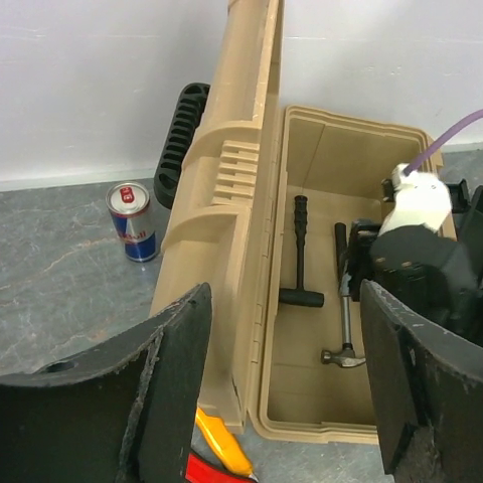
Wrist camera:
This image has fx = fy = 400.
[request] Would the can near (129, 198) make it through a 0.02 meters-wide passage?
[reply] No.
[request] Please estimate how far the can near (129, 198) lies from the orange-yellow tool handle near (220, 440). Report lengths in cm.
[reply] 32.0
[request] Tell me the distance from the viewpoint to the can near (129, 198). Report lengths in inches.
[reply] 19.6
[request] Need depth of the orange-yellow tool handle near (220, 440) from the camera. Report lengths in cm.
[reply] 47.8
